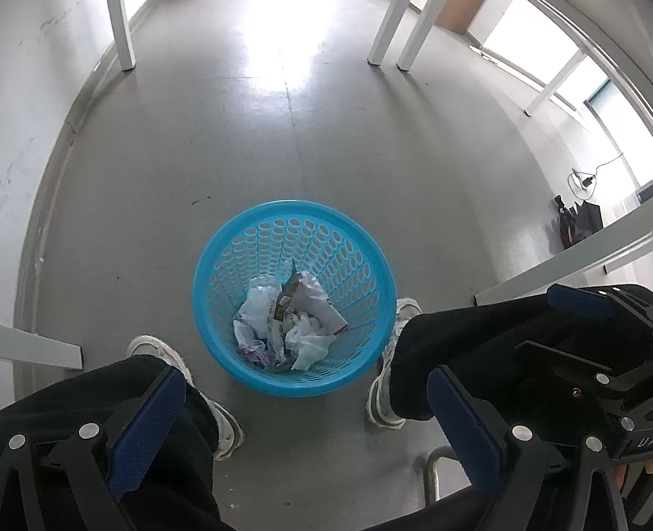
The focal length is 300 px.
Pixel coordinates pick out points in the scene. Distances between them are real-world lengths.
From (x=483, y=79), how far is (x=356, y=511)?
2077 millimetres

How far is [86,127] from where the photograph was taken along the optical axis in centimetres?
63.0

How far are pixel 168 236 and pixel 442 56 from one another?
173.7 cm

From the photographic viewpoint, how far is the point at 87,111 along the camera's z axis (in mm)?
650

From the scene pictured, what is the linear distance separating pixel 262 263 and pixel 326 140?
18.32 inches

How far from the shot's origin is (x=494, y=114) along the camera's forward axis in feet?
3.952

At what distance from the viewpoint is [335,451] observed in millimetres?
504

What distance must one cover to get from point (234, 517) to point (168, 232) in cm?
60.6

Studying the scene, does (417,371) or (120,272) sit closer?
(417,371)

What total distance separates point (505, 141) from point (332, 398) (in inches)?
51.37

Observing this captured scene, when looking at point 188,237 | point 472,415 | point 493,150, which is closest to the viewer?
point 472,415

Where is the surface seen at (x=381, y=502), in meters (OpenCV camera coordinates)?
(0.127, 0.491, 0.477)

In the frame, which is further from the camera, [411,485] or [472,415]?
[411,485]

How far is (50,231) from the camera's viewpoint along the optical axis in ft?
1.643

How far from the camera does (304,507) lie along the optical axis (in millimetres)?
442

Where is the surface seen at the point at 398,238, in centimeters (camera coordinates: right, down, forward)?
(17.8, -6.7, 72.7)

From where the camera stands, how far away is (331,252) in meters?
0.475

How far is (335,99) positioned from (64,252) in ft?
2.955

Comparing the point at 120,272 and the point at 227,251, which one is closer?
the point at 227,251

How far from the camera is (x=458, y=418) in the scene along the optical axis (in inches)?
3.25

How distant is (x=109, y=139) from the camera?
0.634 metres

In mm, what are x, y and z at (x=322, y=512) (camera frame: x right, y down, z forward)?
(1, 483, 445)

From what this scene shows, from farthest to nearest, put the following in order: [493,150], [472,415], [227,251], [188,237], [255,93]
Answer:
[493,150], [255,93], [188,237], [227,251], [472,415]
